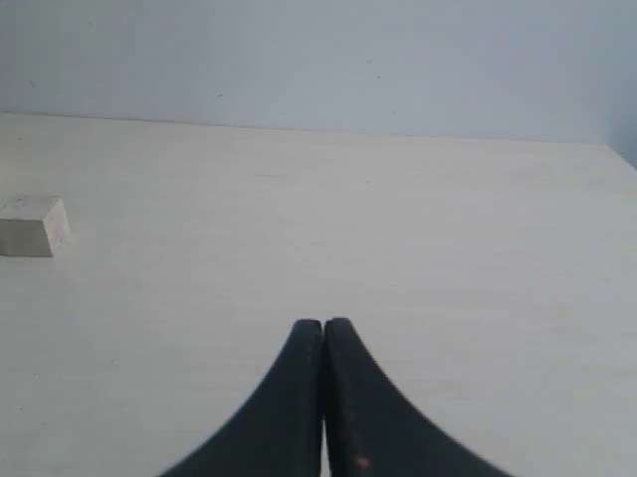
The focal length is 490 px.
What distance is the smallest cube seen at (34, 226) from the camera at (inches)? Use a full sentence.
From where the picture was taken, the smallest cube seen at (34, 226) is about 15.8 in away.
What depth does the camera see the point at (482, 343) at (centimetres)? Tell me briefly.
The point at (482, 343) sits 37.0 cm from the camera.
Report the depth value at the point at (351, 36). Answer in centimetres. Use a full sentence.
The range from the camera to the point at (351, 36) is 61.5 cm.
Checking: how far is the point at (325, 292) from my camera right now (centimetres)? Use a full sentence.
Measured from the camera, the point at (325, 292) is 40.6 cm away.
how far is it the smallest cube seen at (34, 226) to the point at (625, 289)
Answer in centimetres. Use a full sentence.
Going straight from the smallest cube seen at (34, 226) to the point at (625, 289) covers 50.6 cm.
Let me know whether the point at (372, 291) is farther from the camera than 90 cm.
No.
